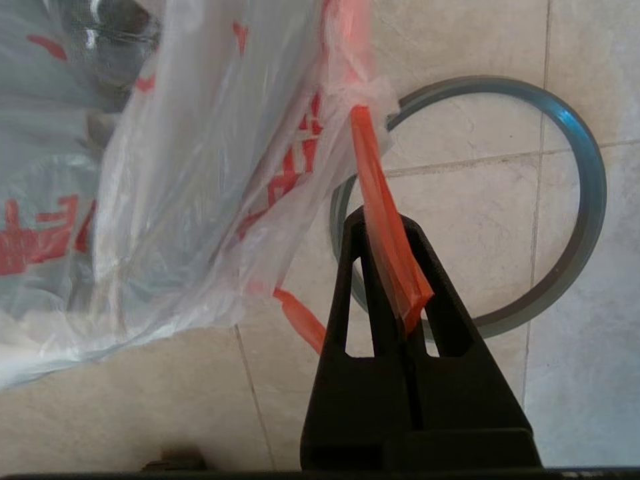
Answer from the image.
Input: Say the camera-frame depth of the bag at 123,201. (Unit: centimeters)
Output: The bag at 123,201 sits about 10.5 centimeters away.
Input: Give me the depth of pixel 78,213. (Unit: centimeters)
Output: Roughly 11.3 centimeters.
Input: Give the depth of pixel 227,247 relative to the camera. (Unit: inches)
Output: Its depth is about 4.1 inches.
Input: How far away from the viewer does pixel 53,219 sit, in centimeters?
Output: Maybe 11.2 centimeters.
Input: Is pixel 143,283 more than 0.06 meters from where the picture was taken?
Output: Yes
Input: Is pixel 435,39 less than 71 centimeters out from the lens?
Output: Yes
